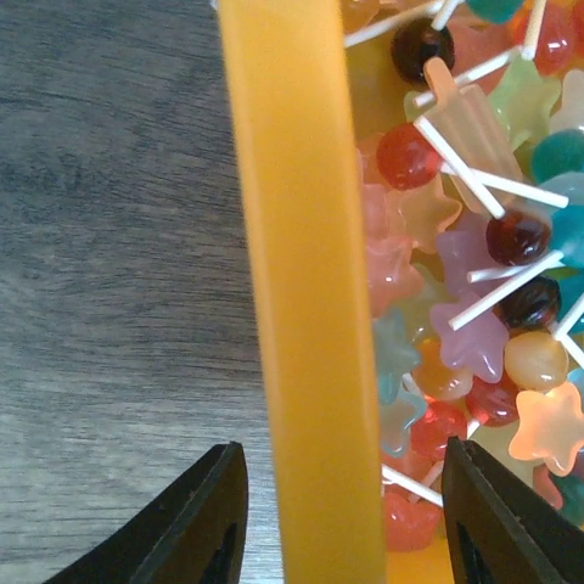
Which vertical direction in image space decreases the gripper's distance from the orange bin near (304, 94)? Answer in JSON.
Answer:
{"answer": "up"}
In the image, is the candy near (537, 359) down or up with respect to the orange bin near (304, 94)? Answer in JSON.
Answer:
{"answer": "down"}
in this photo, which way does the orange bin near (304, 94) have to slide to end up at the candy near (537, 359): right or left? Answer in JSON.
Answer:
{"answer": "right"}
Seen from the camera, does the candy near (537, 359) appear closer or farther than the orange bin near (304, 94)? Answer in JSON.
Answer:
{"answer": "farther"}
